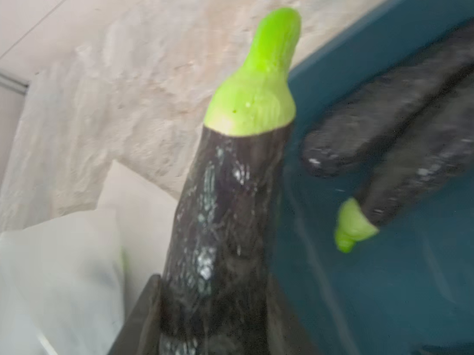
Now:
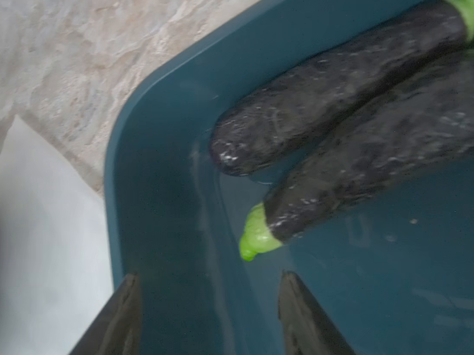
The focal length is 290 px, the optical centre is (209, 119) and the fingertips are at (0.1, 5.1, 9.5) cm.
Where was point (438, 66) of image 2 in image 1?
out of view
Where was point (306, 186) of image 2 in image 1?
[392, 174]
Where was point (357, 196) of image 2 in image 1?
[439, 176]
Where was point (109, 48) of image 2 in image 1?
[189, 96]
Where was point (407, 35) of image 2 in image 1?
[457, 47]
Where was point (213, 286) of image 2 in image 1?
[316, 278]
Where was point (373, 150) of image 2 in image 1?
[447, 135]
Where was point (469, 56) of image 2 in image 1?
out of view
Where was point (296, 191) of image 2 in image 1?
[384, 180]
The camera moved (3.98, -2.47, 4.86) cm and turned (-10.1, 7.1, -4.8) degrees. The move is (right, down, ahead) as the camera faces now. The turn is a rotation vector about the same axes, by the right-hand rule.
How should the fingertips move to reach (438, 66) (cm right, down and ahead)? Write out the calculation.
In image 1: out of view, so can't triangulate
Depth ≈ 13.8 cm
Right of the camera = (x - centre x) * depth / focal length = (438 - 209) * 13.8 / 290 = 10.9 cm
Down from the camera = (y - centre y) * depth / focal length = (66 - 119) * 13.8 / 290 = -2.5 cm
From the fingertips = (right, down, depth) - fingertips = (10.9, -2.5, 13.8) - (0.1, 5.1, 9.5) = (10.8, -7.6, 4.3) cm
Between the fingers? no
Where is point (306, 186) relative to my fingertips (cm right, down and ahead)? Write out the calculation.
In image 1: (392, 174)
Lens distortion: small
Corrected for the turn = (392, 174) rotated by (10.1, -7.1, 4.8) degrees = (339, 133)
Parallax in y = 133 - 186 = -53 px
Pixels from centre = 133 - 119 = 14 px
Depth = (focal length * move down - pixels from centre * move ahead) / parallax = (290 * (-2.47) - 14 * 4.86) / (-53) = (-716.3 - 68.04) / (-53) = -784.34 / (-53) = 14.8 cm
Right of the camera ≈ 5.0 cm
Down from the camera ≈ 3.2 cm
From the fingertips = (right, down, depth) - fingertips = (5.0, 3.2, 14.8) - (0.1, 5.1, 9.5) = (4.9, -1.9, 5.3) cm
Between the fingers? no
